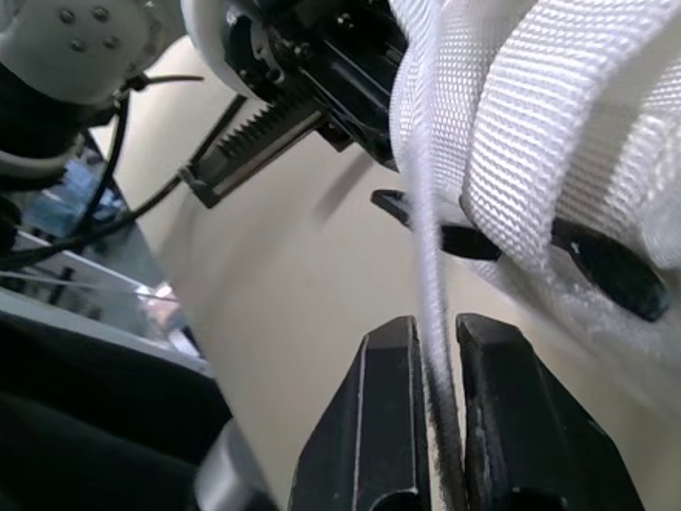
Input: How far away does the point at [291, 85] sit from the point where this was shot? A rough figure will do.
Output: 18 centimeters
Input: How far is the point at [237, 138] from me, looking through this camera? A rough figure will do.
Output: 18 centimeters
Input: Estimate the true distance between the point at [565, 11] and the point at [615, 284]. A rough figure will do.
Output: 3 centimeters
